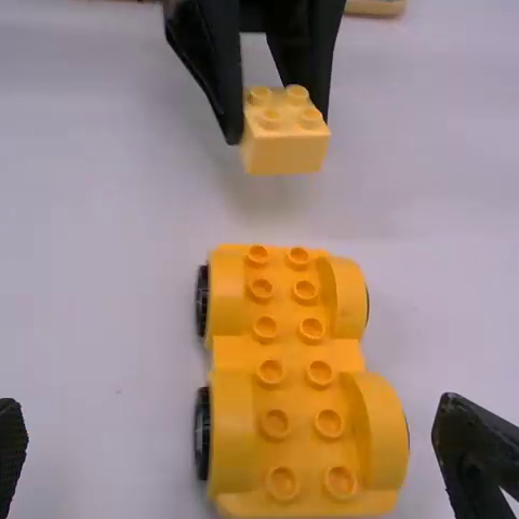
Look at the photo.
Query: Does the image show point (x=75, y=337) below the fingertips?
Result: no
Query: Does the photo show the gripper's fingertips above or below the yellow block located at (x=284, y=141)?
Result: below
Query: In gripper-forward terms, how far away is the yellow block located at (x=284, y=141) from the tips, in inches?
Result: 4.0 inches
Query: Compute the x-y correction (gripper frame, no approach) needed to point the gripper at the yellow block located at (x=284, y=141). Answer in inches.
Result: 0.9 inches right and 1.7 inches up
